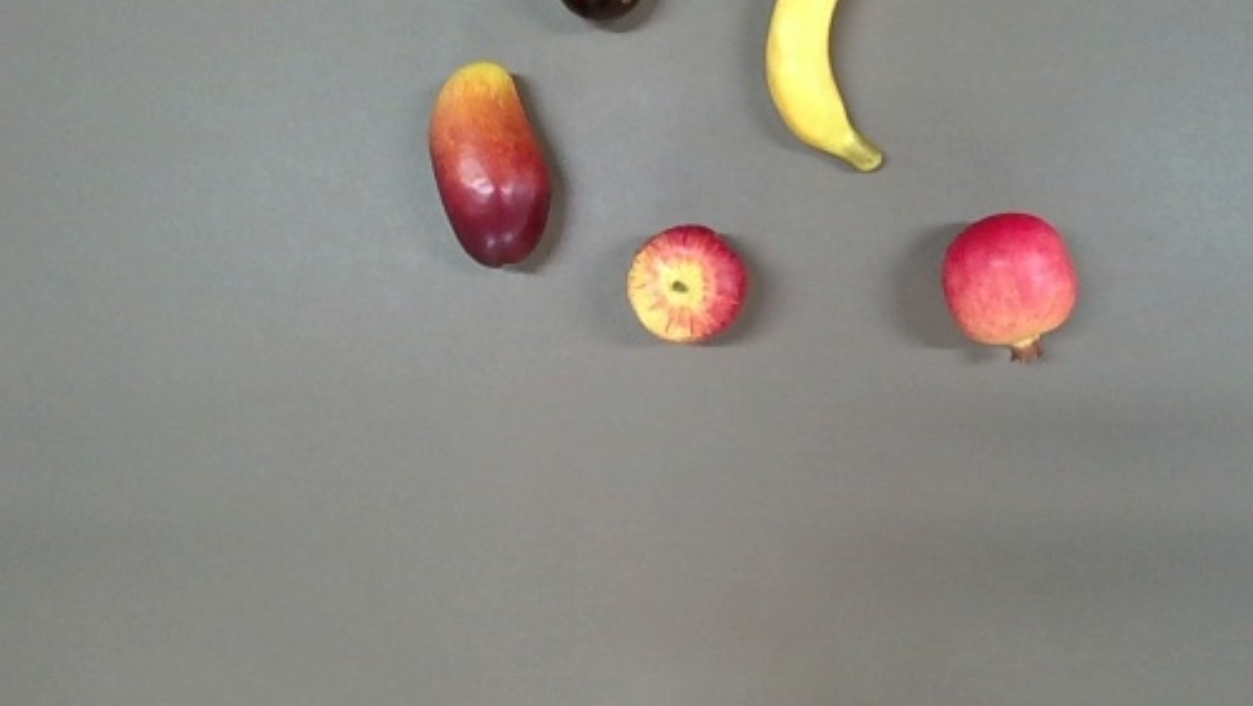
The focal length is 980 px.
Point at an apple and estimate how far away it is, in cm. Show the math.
Position in the image: (686, 277)
Endpoints: (645, 243), (727, 325)
Size in pixels = sqrt((727 - 645)**2 + (325 - 243)**2) = 116 px
Actual size ~ 6.8 cm
Distance = focal length * actual size / size in pixels = 980 * 6.8 / 116 = 57.4 cm
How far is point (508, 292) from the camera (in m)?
0.639
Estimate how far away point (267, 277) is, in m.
0.647
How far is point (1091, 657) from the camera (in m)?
0.647
